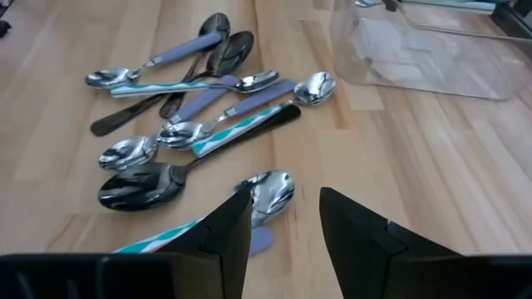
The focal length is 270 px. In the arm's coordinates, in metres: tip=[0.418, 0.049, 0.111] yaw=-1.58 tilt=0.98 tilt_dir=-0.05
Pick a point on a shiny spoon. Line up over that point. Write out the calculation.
Shiny spoon: at (179, 134)
Going straight down, the gripper lands at: (267, 265)
Error right in the image ≈ -0.084 m
Error up in the image ≈ 0.113 m
Image right, in the arm's axes = (cos(yaw), sin(yaw)) = (cos(-1.58), sin(-1.58)) = (-0.009, -1.000)
Image up, in the arm's axes = (-sin(yaw), cos(yaw)) = (1.000, -0.009)
Move = error right · image right + error up · image up = -0.084 · (-0.009, -1.000) + 0.113 · (1.000, -0.009) = (0.114, 0.083) m
Goal = tip + move = (0.418, 0.049) + (0.114, 0.083) = (0.532, 0.132) m
Distance to move = √(0.114² + 0.083²) = 0.141 m
Lined up before the move (within 0.02 m)? 0.141 ≥ 0.02, so no
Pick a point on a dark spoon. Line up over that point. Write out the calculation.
Dark spoon: at (146, 186)
Going straight down, the gripper lands at: (267, 265)
Error right in the image ≈ -0.100 m
Error up in the image ≈ 0.054 m
Image right, in the arm's axes = (cos(yaw), sin(yaw)) = (cos(-1.58), sin(-1.58)) = (-0.009, -1.000)
Image up, in the arm's axes = (-sin(yaw), cos(yaw)) = (1.000, -0.009)
Move = error right · image right + error up · image up = -0.100 · (-0.009, -1.000) + 0.054 · (1.000, -0.009) = (0.055, 0.100) m
Goal = tip + move = (0.418, 0.049) + (0.055, 0.100) = (0.473, 0.149) m
Distance to move = √(0.055² + 0.100²) = 0.114 m
Lined up before the move (within 0.02 m)? 0.114 ≥ 0.02, so no
